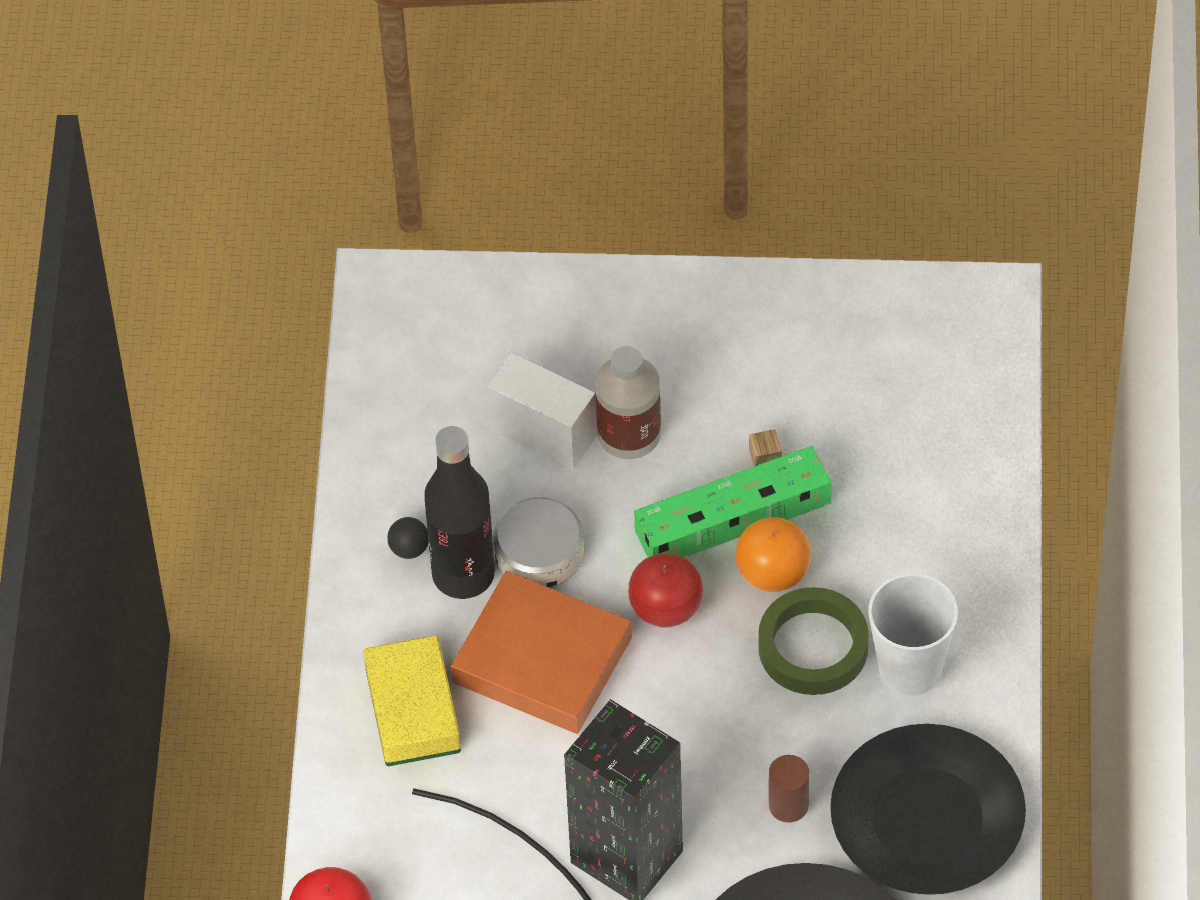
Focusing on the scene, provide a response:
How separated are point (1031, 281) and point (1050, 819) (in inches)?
31.46

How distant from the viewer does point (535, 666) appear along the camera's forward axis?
5.051 metres

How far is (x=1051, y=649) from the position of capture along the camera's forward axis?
19.644 feet

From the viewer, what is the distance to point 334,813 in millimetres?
5008

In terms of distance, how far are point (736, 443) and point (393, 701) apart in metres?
0.444

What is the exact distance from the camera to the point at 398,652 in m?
5.056

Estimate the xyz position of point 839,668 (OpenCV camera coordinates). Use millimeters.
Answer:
(223, 204, 5050)

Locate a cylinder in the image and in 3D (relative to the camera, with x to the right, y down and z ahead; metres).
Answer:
(788,788), at (0.172, 0.309, 4.940)

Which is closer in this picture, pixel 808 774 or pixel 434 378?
pixel 808 774

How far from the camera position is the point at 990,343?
527.3cm

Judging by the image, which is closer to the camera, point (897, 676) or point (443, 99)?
point (897, 676)

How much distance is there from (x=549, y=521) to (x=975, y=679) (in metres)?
0.430

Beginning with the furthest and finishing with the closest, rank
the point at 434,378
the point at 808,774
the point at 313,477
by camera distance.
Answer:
the point at 313,477 > the point at 434,378 > the point at 808,774

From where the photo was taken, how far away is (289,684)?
598.7cm

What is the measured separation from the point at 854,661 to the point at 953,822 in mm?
184

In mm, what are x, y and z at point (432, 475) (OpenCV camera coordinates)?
(-155, 24, 5021)

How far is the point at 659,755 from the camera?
15.745 ft

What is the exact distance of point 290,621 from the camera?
6031 millimetres

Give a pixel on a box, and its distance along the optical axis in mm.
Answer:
[733,505], 5132 mm
